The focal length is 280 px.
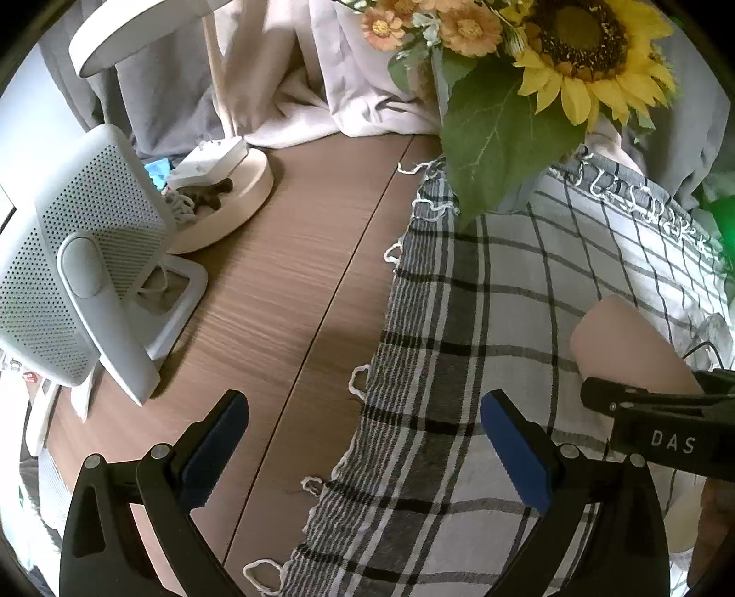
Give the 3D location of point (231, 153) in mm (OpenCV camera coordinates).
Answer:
(-158, -188, 268)

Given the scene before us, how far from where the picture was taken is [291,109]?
0.348m

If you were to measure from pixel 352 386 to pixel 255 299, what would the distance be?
112 millimetres

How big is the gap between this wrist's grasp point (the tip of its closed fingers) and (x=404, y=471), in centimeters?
6.5

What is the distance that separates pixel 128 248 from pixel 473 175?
0.218m

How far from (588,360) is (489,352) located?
7.3 centimetres

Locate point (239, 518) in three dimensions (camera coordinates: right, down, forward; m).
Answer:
(-0.084, 0.138, 0.138)

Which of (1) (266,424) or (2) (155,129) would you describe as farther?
(2) (155,129)

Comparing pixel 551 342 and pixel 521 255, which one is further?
pixel 521 255

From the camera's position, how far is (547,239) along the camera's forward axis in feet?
0.741

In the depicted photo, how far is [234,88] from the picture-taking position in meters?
0.277

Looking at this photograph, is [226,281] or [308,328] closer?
[308,328]

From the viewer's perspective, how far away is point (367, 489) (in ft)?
0.469

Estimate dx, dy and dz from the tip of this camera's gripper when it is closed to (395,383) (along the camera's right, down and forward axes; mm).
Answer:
(19, 11, 43)

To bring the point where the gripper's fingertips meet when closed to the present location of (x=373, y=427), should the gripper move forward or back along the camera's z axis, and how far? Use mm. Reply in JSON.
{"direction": "forward", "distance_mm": 31}

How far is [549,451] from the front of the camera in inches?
2.48

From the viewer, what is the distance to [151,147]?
0.360 meters

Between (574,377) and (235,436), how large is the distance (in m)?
0.212

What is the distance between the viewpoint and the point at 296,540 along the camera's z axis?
13.0 cm

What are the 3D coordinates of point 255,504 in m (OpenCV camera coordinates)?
(-0.072, 0.126, 0.143)

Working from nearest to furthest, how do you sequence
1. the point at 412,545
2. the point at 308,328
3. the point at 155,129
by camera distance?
the point at 412,545
the point at 308,328
the point at 155,129

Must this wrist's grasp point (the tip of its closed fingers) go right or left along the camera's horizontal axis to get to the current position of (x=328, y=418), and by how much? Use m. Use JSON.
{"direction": "left", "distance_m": 0.023}

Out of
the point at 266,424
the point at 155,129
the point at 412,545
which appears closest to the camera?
the point at 412,545

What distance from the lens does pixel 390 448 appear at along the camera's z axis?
153mm

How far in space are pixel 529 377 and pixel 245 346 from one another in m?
0.207

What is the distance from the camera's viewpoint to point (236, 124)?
0.325 meters

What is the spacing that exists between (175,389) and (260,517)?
122mm
